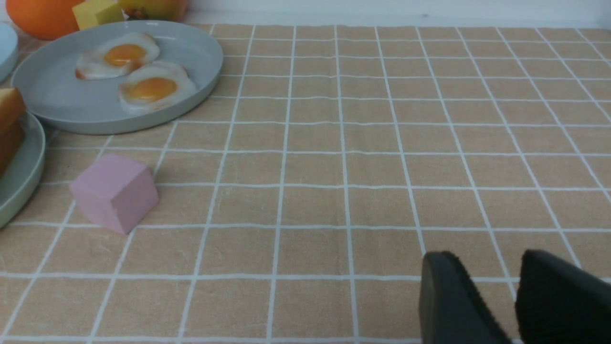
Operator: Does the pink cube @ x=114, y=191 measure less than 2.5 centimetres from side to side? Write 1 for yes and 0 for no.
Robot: 0
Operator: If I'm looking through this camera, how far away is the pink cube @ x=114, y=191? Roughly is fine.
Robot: Its depth is about 0.27 metres.
